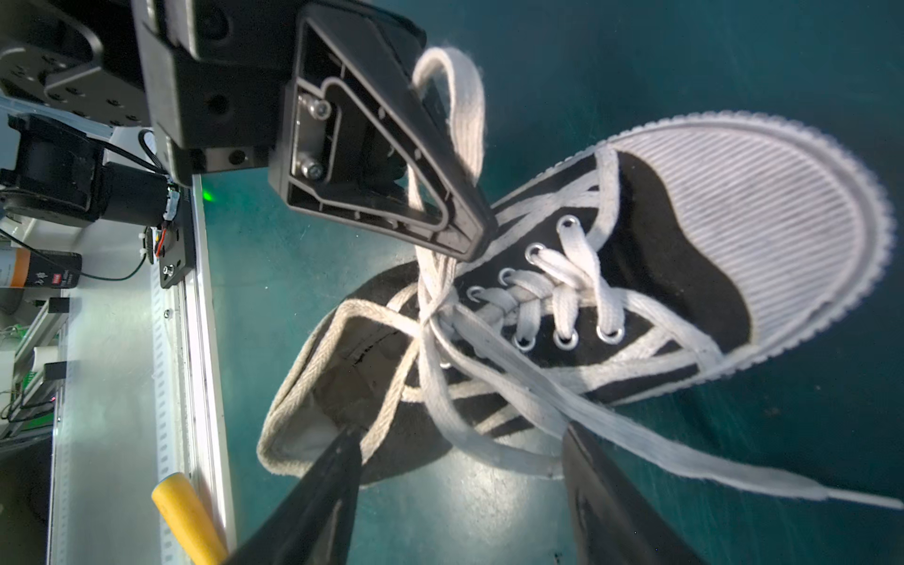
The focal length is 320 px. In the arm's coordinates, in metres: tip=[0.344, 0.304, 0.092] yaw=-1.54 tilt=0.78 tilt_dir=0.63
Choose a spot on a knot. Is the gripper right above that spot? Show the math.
Knot: at (431, 317)
Where the gripper would land: (484, 416)
Gap right in the image ~ -0.012 m
Gap up in the image ~ 0.033 m
Image right, in the arm's axes = (cos(yaw), sin(yaw)) = (cos(-1.54), sin(-1.54)) = (0.031, -1.000)
Image up, in the arm's axes = (-sin(yaw), cos(yaw)) = (1.000, 0.031)
Move = gap right * image right + gap up * image up = -0.012 * (0.031, -1.000) + 0.033 * (1.000, 0.031) = (0.033, 0.013) m
New position = tip + move = (0.344, 0.304) + (0.033, 0.013) = (0.377, 0.317) m
Distance to move = sqrt(0.033**2 + 0.013**2) = 0.035 m
Lined up (within 0.02 m)? 0.035 >= 0.02, so no
